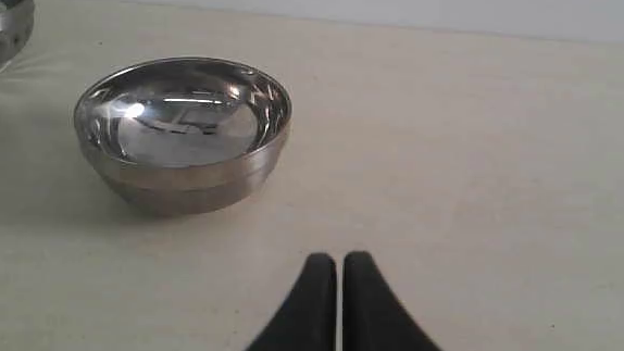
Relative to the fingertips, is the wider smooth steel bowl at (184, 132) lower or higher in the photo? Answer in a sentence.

In the photo, the wider smooth steel bowl at (184, 132) appears higher than the fingertips.

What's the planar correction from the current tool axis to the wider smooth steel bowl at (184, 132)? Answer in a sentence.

The in-plane displacement from the gripper axis to the wider smooth steel bowl at (184, 132) amounts to 12.3 cm to the left and 6.5 cm down.

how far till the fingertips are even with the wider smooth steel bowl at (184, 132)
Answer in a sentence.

The wider smooth steel bowl lies ahead of the gripper tips, along the gripper axis, by 30.4 cm.

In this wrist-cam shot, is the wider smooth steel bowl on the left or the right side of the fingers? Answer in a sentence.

The wider smooth steel bowl lies to the gripper's left.

